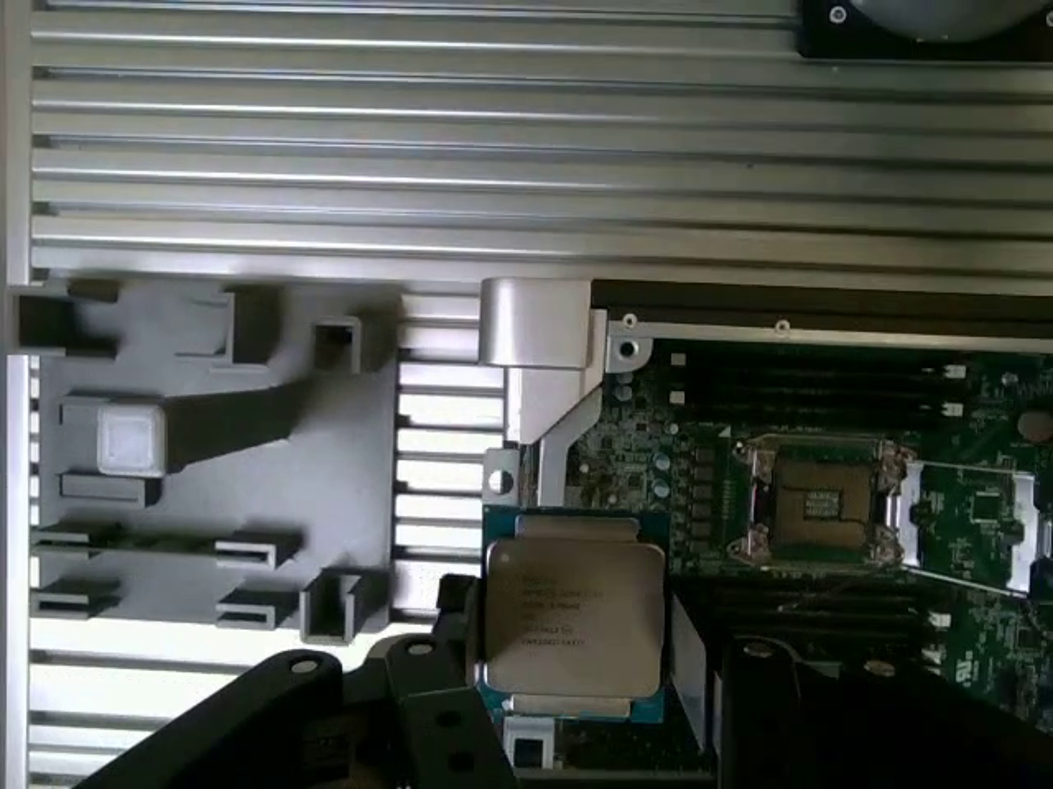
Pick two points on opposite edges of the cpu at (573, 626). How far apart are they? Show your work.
True size: about 4.4 cm
Edge pixels: (572, 717), (576, 515)
Apparent size = sqrt((576 - 572)^2 + (717 - 515)^2) = 202 px
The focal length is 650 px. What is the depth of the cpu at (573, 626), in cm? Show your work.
Distance = focal length * true size / apparent size = 650 * 4.4 / 202 = 14.2 cm
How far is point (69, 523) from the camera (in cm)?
38.6
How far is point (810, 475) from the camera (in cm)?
35.9
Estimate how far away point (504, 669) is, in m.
0.140
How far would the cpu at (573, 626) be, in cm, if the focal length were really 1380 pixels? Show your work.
Distance = focal length * true size / apparent size = 1380 * 4.4 / 202 = 30.1 cm
